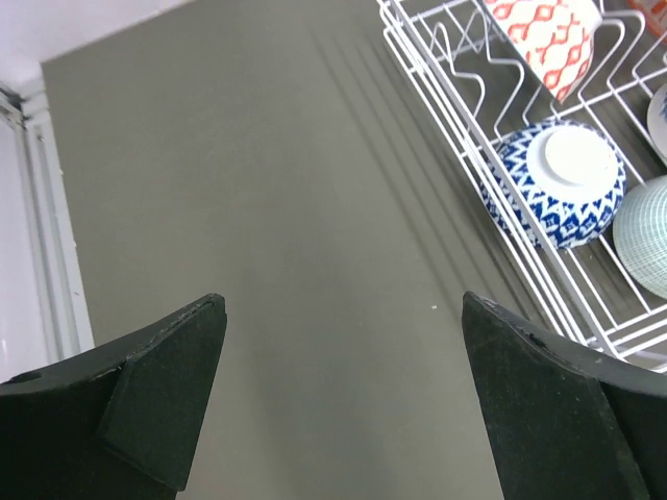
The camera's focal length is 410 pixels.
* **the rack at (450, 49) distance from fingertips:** 399 mm
